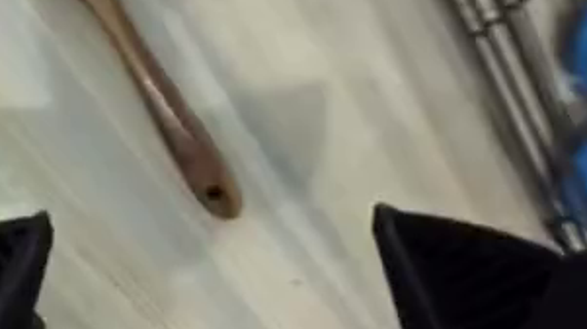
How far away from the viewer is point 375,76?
0.39 metres

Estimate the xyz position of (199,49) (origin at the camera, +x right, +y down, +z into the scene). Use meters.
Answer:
(-0.047, -0.057, 0.351)

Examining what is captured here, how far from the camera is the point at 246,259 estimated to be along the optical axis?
408mm

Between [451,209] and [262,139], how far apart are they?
0.435 ft

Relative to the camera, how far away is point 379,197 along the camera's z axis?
0.42m

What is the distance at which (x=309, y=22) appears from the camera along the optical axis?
366mm

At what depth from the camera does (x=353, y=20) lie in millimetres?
374

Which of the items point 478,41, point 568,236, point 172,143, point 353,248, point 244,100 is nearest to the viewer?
point 172,143

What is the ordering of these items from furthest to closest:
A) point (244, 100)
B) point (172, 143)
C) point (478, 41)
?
1. point (478, 41)
2. point (244, 100)
3. point (172, 143)

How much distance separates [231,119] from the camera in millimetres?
372

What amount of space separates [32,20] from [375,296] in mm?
262

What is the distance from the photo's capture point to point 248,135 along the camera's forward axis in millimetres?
378

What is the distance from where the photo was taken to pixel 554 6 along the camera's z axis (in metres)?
0.41

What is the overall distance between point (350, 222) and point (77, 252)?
0.515 ft

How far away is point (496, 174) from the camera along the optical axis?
444mm

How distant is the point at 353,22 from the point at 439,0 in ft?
0.16

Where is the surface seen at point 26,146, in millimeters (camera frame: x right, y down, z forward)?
(-131, -9, 339)

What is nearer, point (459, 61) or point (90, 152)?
point (90, 152)

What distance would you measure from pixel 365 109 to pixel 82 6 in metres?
0.16

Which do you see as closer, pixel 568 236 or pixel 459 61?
pixel 459 61

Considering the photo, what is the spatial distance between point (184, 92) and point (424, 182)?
0.16 metres

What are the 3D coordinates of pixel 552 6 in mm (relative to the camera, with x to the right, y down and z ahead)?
(140, -86, 412)
